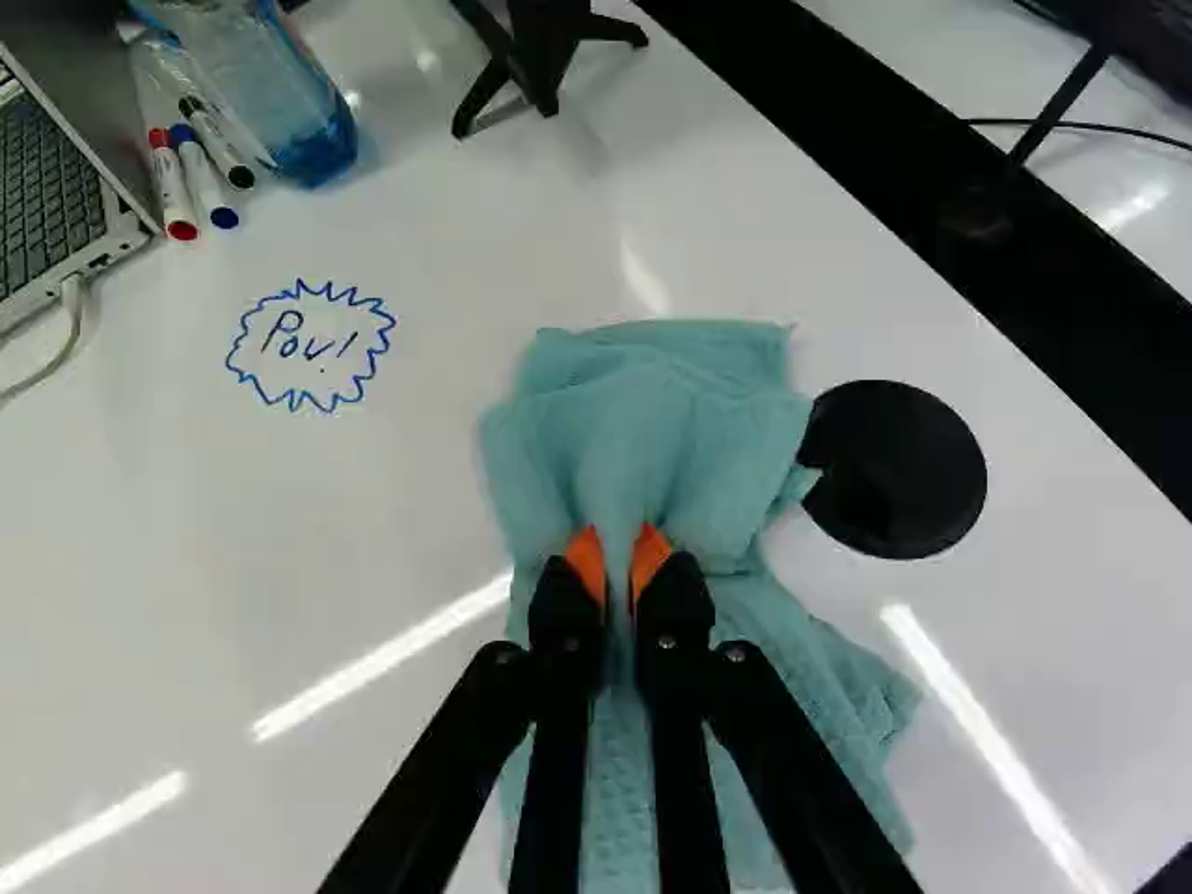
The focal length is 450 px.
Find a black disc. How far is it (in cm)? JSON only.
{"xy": [894, 472], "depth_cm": 21.2}
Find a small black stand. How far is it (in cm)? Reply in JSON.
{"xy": [542, 45], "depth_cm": 22.5}
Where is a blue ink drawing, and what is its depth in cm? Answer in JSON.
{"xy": [311, 347], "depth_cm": 27.1}
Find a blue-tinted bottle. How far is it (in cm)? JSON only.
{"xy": [282, 112], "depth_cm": 26.6}
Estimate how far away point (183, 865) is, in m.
0.19
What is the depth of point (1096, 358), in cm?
22.3
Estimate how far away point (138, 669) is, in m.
0.22
